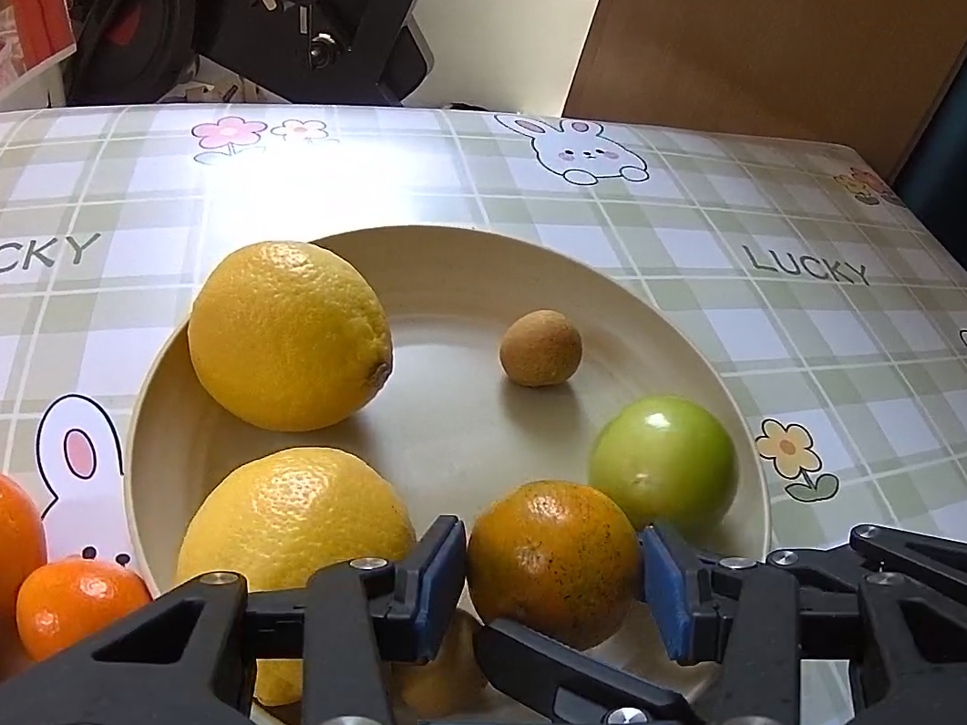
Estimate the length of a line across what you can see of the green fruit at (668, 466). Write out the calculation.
Real size ≈ 4.2 cm
Opposite edges: (616, 416), (721, 518)
Size in the image = √((721 - 616)² + (518 - 416)²) = 146 px
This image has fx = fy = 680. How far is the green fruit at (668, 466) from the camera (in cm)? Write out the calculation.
Distance = focal length × real size / size in the image = 680 × 4.2 / 146 = 19.6 cm
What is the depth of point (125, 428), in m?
0.189
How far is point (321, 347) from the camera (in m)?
0.175
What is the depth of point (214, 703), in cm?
6.0
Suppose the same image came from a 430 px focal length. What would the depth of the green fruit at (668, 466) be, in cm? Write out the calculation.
Distance = focal length × real size / size in the image = 430 × 4.2 / 146 = 12.4 cm
